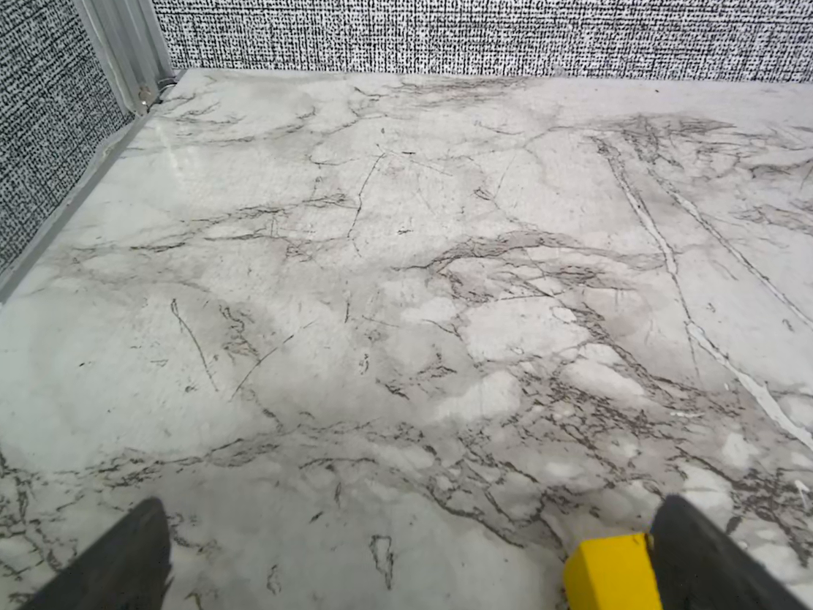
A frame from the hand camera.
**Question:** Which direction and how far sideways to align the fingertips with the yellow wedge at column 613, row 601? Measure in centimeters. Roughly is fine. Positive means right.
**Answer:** 6

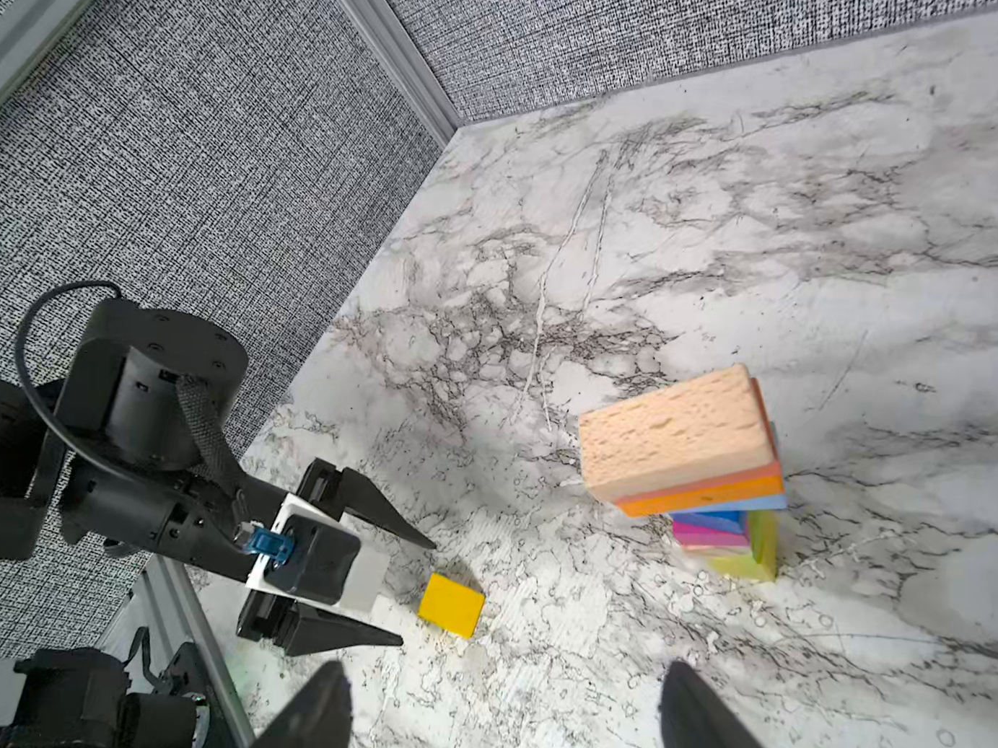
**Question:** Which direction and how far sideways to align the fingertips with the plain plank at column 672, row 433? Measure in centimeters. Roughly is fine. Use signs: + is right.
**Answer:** 6

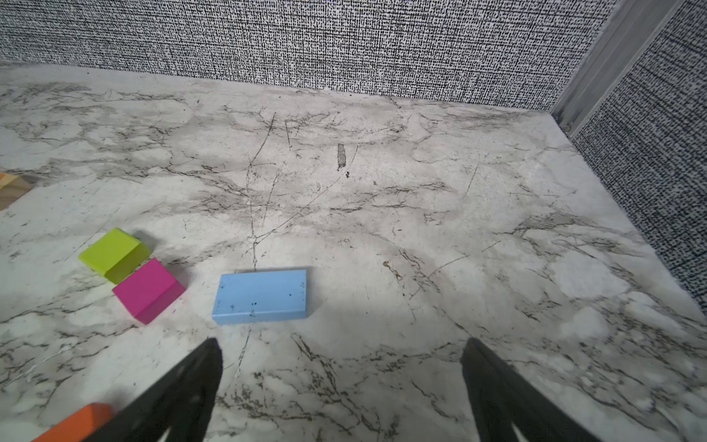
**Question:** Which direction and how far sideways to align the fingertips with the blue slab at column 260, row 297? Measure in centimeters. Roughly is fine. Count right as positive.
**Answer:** -5

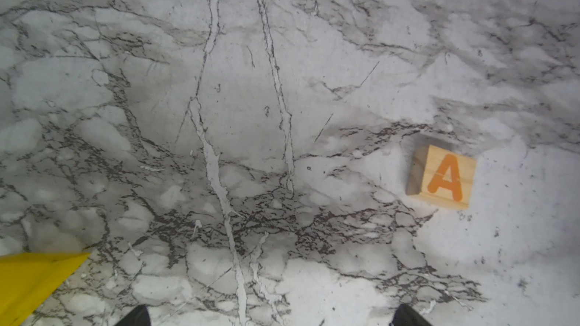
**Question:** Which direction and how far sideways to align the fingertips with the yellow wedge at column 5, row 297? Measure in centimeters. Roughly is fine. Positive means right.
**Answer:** -12

